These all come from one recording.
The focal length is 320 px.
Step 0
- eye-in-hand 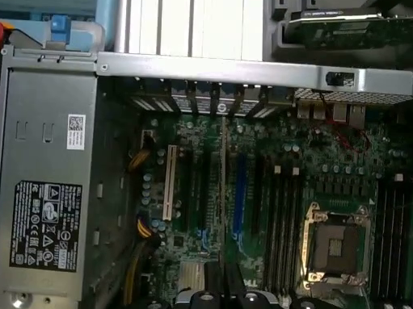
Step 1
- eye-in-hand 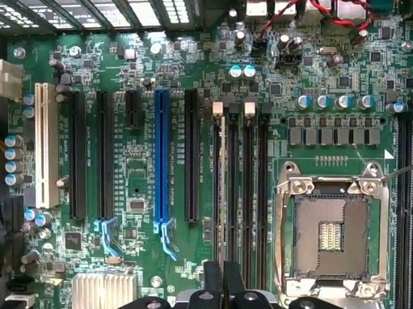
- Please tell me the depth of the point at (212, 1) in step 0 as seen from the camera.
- 39.6 centimeters
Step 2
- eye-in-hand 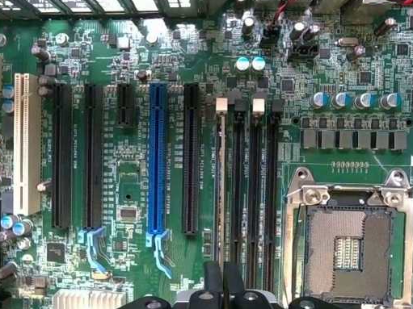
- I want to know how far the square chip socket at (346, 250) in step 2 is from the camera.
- 19.4 centimeters
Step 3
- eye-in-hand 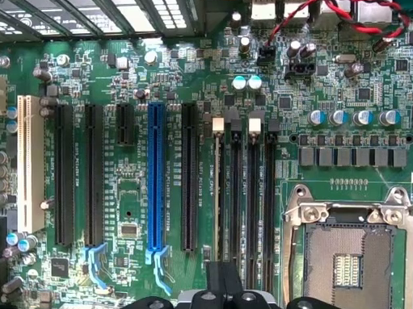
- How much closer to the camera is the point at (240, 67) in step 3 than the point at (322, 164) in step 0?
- 18.0 centimeters
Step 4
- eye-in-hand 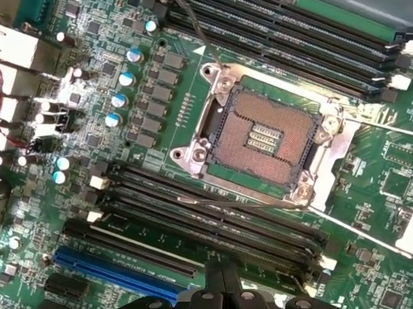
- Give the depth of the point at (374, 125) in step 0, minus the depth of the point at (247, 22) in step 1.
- 15.7 centimeters
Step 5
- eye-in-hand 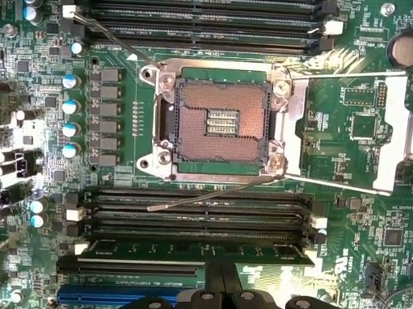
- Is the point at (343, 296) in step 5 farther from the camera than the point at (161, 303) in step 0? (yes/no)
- yes
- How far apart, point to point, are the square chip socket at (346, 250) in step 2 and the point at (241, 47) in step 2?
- 13.9 centimeters
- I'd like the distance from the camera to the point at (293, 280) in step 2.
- 19.6 centimeters
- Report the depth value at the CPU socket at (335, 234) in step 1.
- 22.1 centimeters
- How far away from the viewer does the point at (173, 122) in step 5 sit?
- 19.9 centimeters
